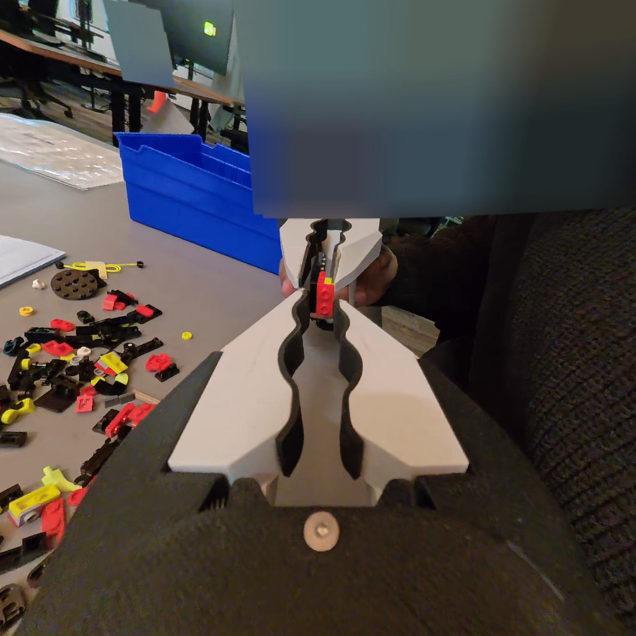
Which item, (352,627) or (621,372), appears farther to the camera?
(621,372)

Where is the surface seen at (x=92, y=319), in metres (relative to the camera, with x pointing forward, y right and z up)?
(0.254, -0.186, -0.002)

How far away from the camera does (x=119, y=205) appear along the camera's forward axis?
17.78 inches

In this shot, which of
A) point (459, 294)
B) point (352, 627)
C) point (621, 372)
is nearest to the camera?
point (352, 627)

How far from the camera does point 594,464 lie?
0.12 meters

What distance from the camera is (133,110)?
267.9cm

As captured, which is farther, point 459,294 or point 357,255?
point 459,294

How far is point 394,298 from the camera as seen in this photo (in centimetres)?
37.4

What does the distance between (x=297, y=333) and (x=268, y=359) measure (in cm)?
1.7

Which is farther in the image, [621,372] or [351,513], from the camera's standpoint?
[621,372]

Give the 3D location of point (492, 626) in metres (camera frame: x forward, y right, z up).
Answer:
(0.039, 0.024, -0.042)

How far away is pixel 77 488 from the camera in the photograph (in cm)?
15.8

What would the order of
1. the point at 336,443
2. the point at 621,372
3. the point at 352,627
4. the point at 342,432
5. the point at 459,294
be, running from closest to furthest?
1. the point at 352,627
2. the point at 342,432
3. the point at 621,372
4. the point at 336,443
5. the point at 459,294

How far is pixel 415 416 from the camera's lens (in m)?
0.07

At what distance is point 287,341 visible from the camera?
102mm

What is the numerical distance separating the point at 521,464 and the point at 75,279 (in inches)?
13.51

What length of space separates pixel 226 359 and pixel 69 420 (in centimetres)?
16.3

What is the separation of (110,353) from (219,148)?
0.45m

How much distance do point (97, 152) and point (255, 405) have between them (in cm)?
73.8

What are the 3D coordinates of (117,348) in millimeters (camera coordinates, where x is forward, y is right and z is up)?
(242, -159, -24)

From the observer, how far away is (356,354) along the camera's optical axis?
98mm

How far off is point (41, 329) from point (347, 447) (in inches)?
10.21

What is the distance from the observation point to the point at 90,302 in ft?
0.90
